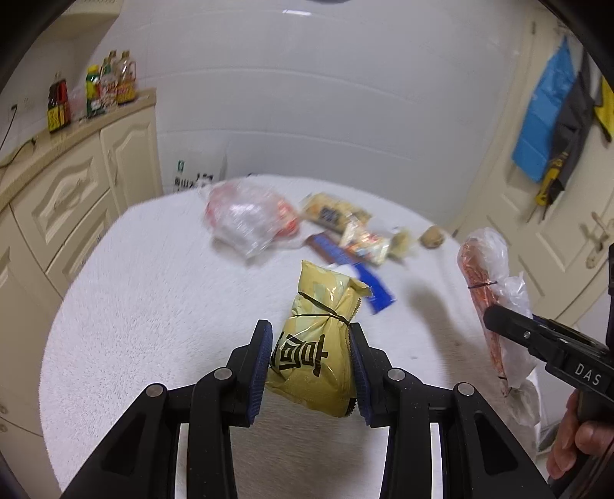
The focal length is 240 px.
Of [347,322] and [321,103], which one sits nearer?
[347,322]

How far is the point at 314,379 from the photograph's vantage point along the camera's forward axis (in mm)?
92

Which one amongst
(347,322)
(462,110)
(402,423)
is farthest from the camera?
(462,110)

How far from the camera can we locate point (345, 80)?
672 millimetres

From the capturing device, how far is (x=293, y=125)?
80.3cm

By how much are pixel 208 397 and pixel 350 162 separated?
0.937m

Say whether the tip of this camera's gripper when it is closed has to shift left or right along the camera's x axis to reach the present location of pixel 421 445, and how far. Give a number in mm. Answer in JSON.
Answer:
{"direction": "right", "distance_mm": 29}

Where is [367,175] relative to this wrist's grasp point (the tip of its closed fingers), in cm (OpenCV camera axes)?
(23.8, -38.2, 76.1)

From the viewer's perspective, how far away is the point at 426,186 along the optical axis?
0.879 meters

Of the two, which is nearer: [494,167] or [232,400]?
[232,400]

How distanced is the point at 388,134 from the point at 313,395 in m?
0.925

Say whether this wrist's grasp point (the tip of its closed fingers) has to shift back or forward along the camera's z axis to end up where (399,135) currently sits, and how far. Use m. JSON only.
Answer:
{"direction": "forward", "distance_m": 0.641}

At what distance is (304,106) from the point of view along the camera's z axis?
75.2 cm

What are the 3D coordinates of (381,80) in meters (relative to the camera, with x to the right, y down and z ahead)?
(0.266, -0.659, 0.650)

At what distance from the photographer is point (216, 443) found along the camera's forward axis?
44mm

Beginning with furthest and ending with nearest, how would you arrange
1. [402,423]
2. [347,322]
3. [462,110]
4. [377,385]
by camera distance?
[462,110] > [347,322] > [377,385] > [402,423]

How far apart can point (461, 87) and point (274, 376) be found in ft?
3.522

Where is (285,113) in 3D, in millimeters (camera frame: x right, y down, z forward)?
(-85, -559, 776)

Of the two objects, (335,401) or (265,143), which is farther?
(265,143)

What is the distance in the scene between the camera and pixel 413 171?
850 mm

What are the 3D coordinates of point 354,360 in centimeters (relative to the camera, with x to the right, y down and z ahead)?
(1.9, 4.1, 9.2)

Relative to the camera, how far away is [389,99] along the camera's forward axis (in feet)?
2.274

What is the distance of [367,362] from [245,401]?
46 mm

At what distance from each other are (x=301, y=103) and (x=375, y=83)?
0.942ft

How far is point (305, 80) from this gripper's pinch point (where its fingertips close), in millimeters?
892

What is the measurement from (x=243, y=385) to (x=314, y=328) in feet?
0.147

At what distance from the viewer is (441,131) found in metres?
0.727
